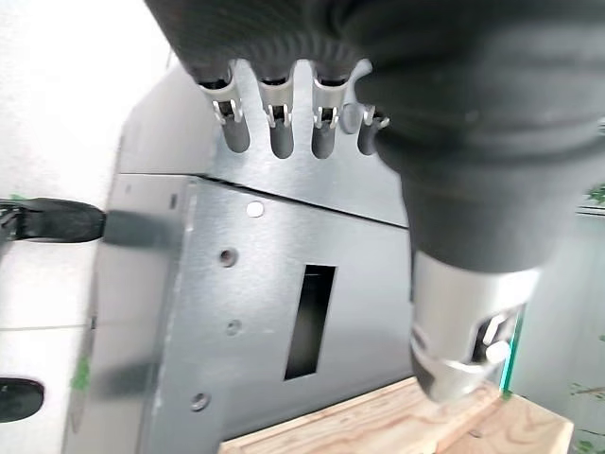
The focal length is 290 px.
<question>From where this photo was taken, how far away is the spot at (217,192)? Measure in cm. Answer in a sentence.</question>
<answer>The depth of the spot at (217,192) is 19.0 cm.</answer>
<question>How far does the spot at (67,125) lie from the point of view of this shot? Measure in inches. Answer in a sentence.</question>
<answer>The camera sees the spot at (67,125) at a depth of 18.4 in.</answer>
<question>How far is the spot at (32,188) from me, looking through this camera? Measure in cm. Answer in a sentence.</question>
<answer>The spot at (32,188) lies at roughly 45.5 cm from the camera.</answer>
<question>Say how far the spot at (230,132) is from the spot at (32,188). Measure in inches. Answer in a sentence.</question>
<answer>The distance separating the spot at (230,132) and the spot at (32,188) is roughly 19.6 in.</answer>
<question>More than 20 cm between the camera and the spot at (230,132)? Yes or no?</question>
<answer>no</answer>
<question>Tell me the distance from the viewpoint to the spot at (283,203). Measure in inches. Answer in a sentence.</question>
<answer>The range from the camera to the spot at (283,203) is 8.7 in.</answer>
